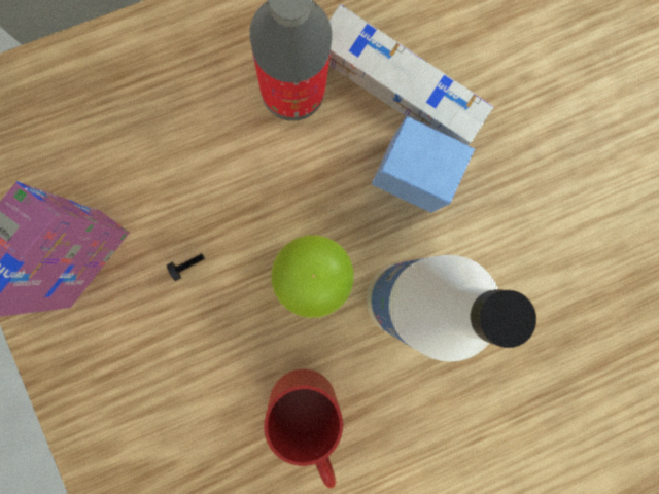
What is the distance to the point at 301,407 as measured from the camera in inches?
22.80

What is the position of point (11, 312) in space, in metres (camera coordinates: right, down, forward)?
(-0.250, 0.051, 0.455)

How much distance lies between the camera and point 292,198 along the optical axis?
0.595 metres

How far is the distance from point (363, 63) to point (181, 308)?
1.001 feet

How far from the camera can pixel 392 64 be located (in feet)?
1.861

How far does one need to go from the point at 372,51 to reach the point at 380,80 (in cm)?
3.0

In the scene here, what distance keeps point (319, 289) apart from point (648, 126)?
1.336 feet

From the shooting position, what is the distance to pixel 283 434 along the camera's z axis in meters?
0.554

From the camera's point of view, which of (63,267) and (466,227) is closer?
(63,267)

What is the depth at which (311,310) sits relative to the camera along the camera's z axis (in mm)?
529

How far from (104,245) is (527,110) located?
454 millimetres

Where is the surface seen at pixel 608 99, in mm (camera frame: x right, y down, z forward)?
(303, -161, 619)

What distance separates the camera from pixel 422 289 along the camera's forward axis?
38.6 cm

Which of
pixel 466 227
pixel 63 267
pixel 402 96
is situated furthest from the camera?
pixel 466 227

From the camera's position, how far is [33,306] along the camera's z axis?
0.486m

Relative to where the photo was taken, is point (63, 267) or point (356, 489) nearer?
point (63, 267)

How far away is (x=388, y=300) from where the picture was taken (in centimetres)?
44.8
